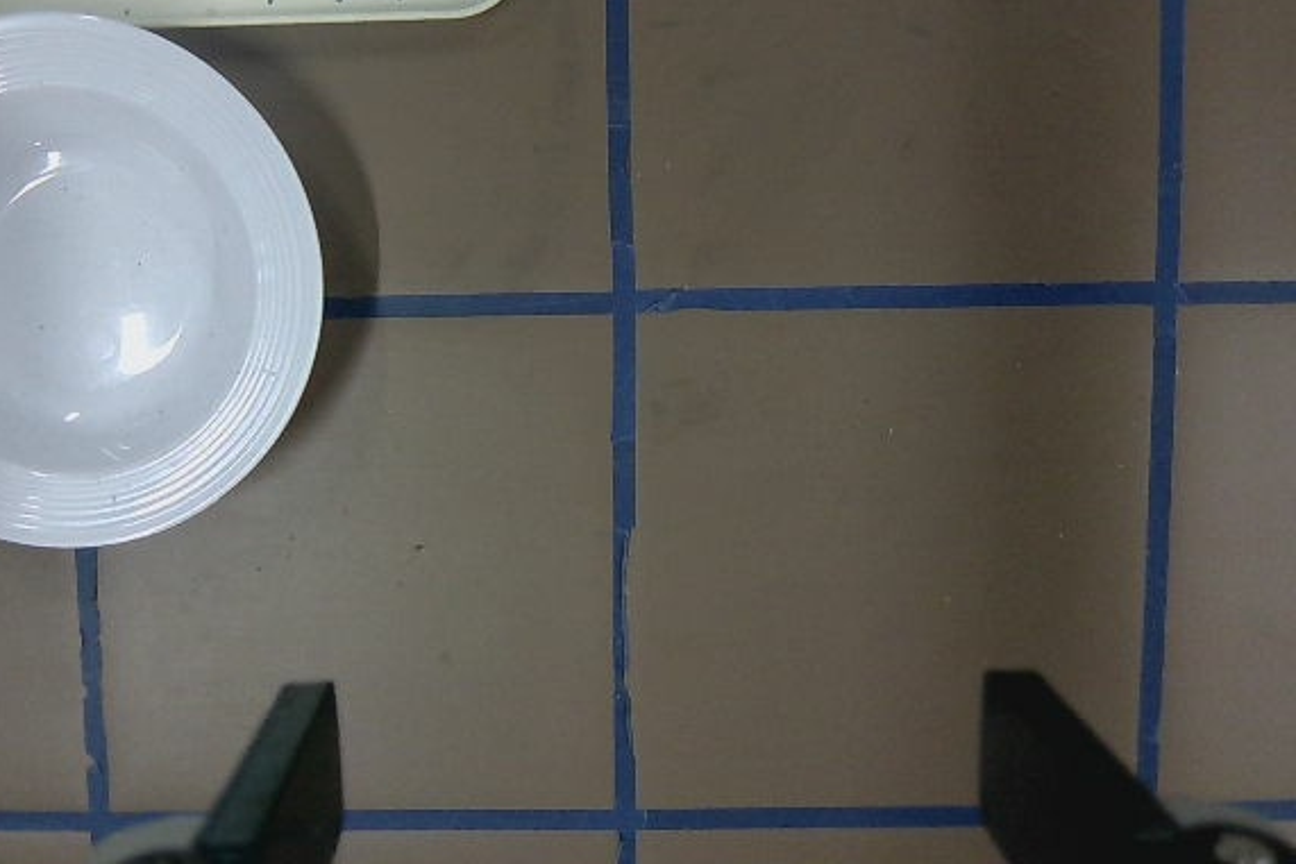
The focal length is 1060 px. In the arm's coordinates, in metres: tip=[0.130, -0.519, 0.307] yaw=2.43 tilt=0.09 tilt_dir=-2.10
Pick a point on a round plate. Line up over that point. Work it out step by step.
Round plate: pixel (82, 264)
Where the gripper would land: (616, 435)
Error right in the image: about -0.234 m
Error up in the image: about 0.081 m
Image right, in the arm's axes = (cos(yaw), sin(yaw)) = (cos(2.43), sin(2.43)) = (-0.757, 0.653)
Image up, in the arm's axes = (-sin(yaw), cos(yaw)) = (-0.653, -0.757)
Move = error right * image right + error up * image up = -0.234 * (-0.757, 0.653) + 0.081 * (-0.653, -0.757) = (0.124, -0.214) m
Goal = tip + move = (0.130, -0.519) + (0.124, -0.214) = (0.254, -0.733) m
Length of the move = sqrt(0.124^2 + (-0.214)^2) = 0.247 m
Lined up before moving (within 0.02 m)? 0.247 >= 0.02, so no
